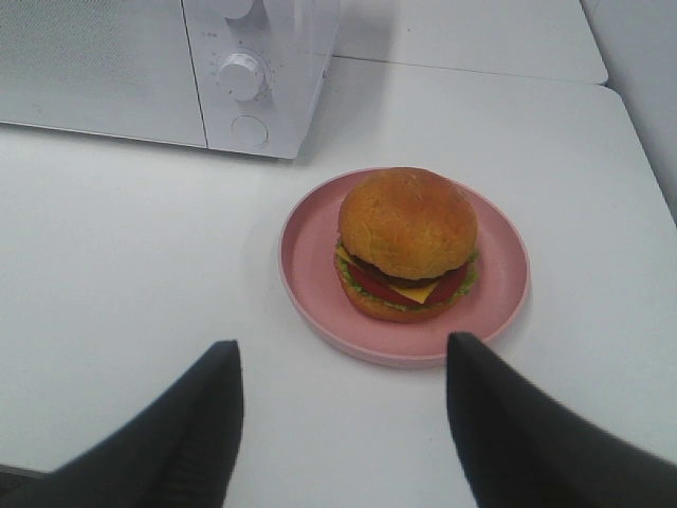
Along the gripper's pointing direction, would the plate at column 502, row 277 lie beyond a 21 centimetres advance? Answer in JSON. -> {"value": true}
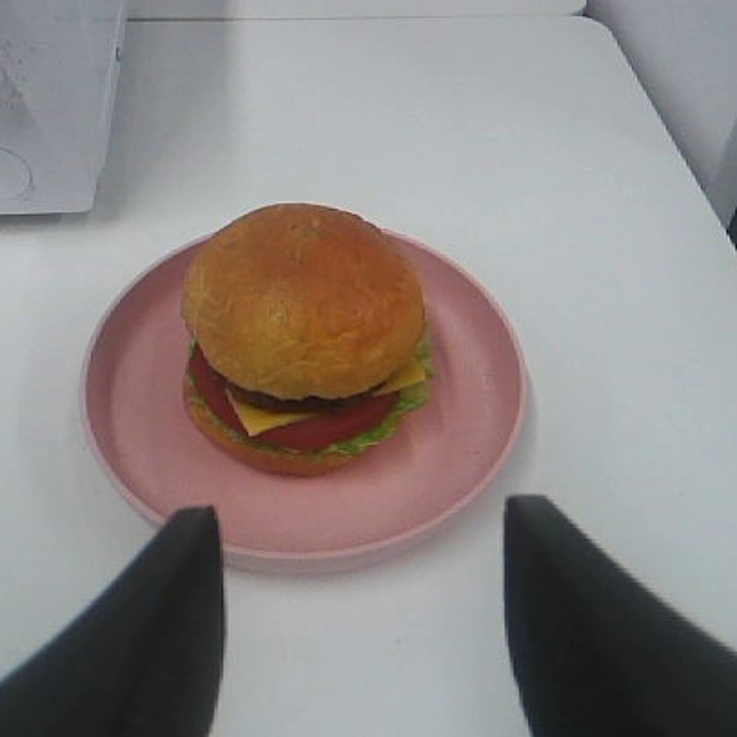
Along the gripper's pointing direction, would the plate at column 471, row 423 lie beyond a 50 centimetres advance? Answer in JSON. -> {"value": false}
